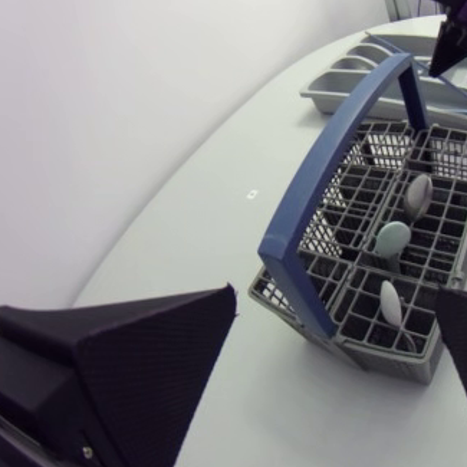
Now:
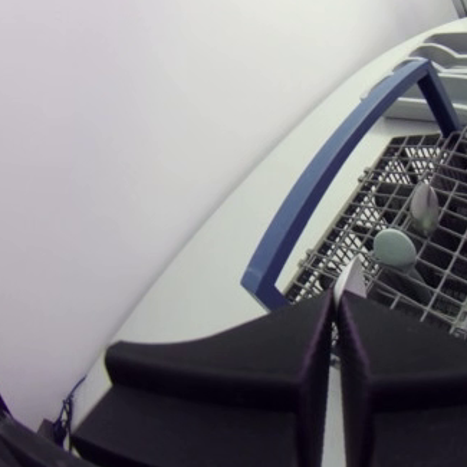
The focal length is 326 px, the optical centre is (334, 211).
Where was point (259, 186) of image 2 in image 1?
[192, 179]
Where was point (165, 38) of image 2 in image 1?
[106, 18]
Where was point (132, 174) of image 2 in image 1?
[61, 166]
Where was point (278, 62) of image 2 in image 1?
[213, 53]
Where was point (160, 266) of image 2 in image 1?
[88, 269]
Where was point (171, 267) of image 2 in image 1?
[101, 270]
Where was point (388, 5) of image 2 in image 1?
[322, 4]
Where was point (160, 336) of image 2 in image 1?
hidden
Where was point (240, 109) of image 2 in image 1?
[173, 100]
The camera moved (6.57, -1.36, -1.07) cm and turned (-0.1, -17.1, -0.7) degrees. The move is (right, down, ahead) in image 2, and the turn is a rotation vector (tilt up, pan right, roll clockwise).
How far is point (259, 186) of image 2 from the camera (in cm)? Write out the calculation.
In image 1: (192, 179)
Lens distortion: too large to triangulate
Depth ≈ 67.9 cm
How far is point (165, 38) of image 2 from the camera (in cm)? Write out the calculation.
In image 1: (106, 18)
Lens distortion: too large to triangulate
Depth ≈ 55.3 cm
